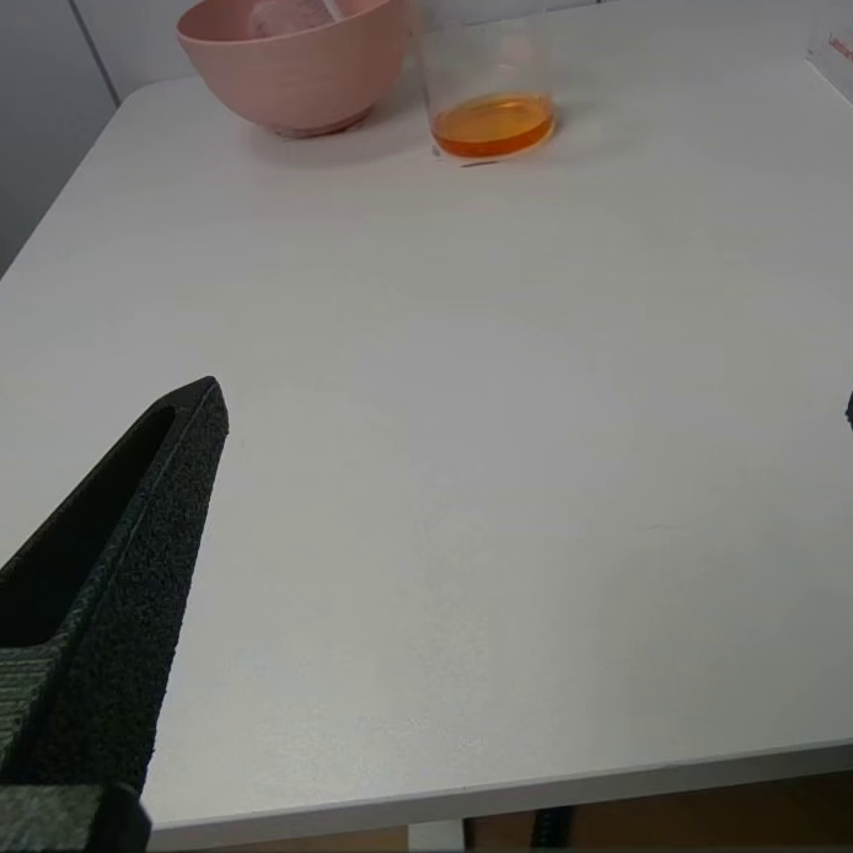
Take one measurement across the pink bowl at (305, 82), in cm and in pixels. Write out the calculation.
True span ≈ 12.5 cm
Edges: (192, 62), (402, 62)
Apparent span = 402 − 192 = 210 px
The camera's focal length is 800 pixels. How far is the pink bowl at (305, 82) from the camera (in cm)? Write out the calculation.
Depth = focal length × true span ÷ apparent span = 800 × 12.5 ÷ 210 = 47.6 cm
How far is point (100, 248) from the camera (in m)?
0.447
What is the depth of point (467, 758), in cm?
21.8
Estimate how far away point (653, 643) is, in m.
0.233
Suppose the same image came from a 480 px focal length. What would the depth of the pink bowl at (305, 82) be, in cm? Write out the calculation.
Depth = focal length × true span ÷ apparent span = 480 × 12.5 ÷ 210 = 28.6 cm
